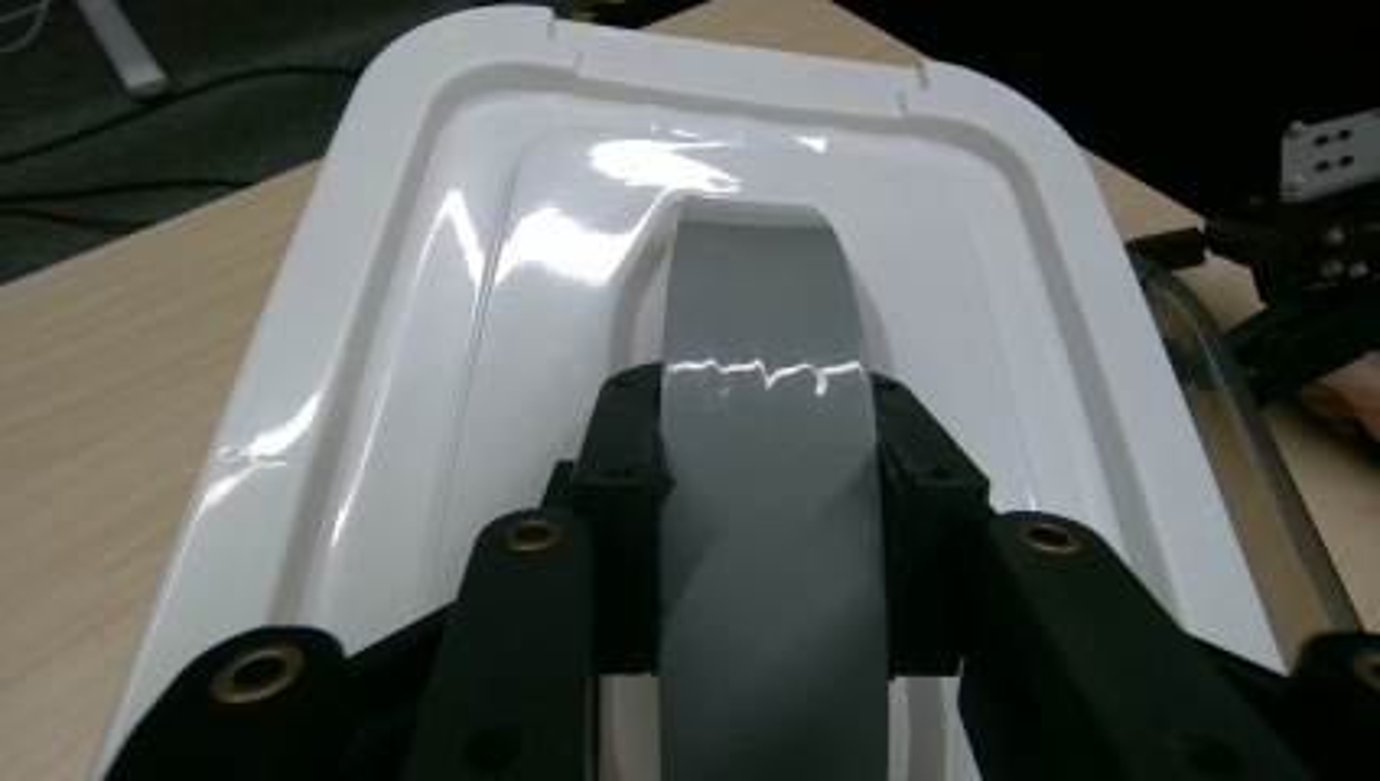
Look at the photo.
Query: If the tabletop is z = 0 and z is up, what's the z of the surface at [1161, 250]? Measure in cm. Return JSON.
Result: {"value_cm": 2.5}
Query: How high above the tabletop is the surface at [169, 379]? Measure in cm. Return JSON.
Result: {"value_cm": 0.0}
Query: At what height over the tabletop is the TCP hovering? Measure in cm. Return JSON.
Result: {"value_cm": 18.9}
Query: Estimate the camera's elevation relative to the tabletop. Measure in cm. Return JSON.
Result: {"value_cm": 28.5}
